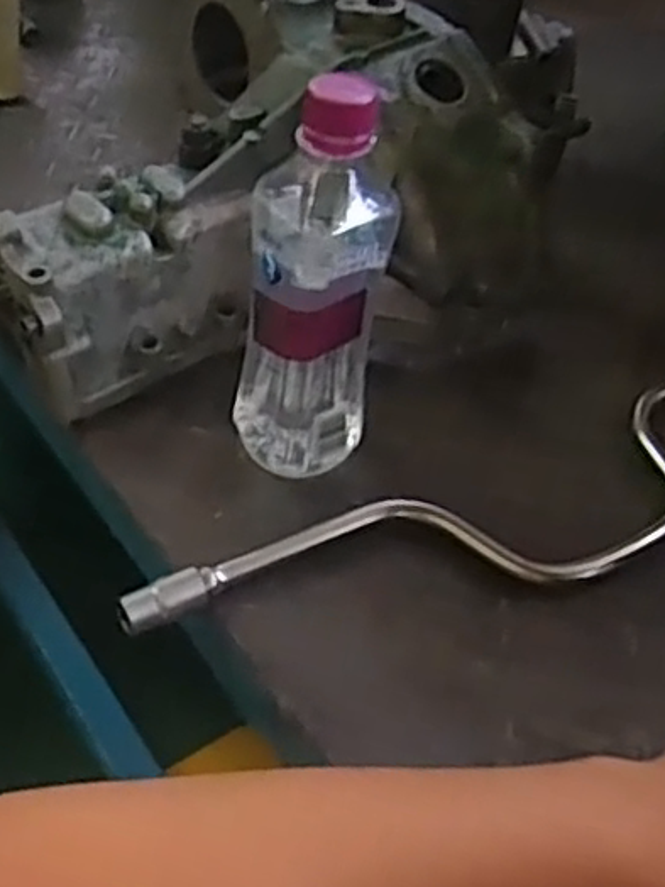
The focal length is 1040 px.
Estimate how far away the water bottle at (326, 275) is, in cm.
49.3
